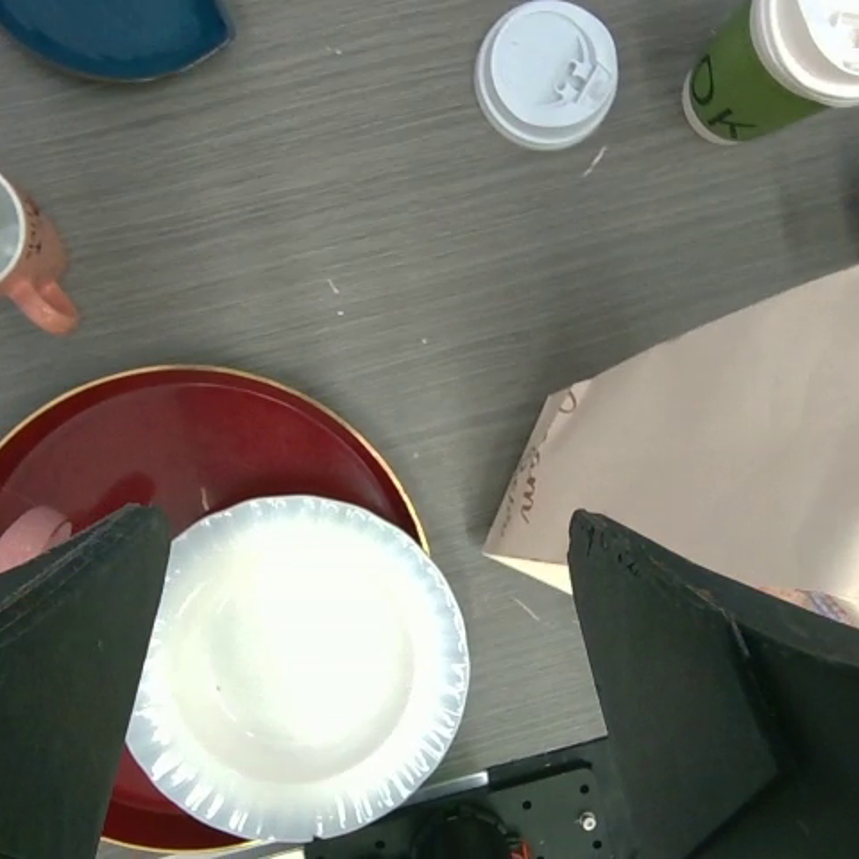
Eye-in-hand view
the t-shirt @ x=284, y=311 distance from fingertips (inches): Not visible
the red plate @ x=183, y=446 lateral offset from jaws (inches; use signs: + is right): -4.6
TCP lateral offset to the white plate @ x=299, y=661 (inches; count right as positive): -1.8
